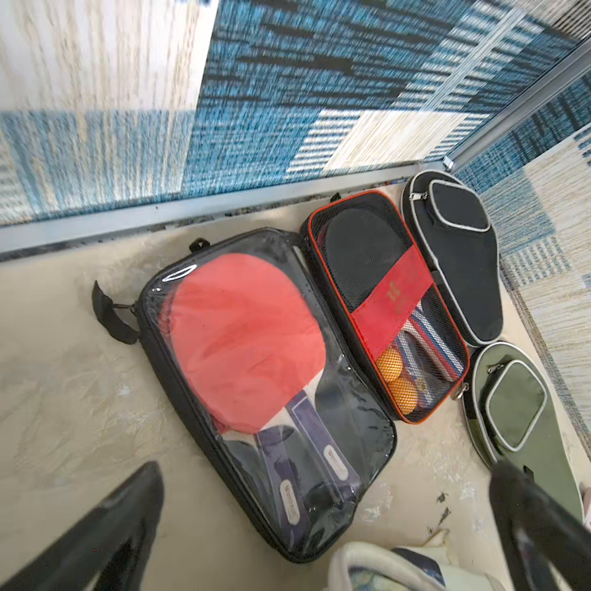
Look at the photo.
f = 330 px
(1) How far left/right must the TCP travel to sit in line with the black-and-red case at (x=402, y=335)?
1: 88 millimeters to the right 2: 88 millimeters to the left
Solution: 1
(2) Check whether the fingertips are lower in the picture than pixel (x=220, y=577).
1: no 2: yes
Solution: 1
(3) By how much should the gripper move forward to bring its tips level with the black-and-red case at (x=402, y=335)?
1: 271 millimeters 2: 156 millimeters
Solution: 1
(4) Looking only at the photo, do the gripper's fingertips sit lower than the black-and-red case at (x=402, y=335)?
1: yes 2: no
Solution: 1
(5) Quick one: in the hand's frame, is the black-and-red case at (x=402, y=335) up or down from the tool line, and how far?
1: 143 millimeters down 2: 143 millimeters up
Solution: 1
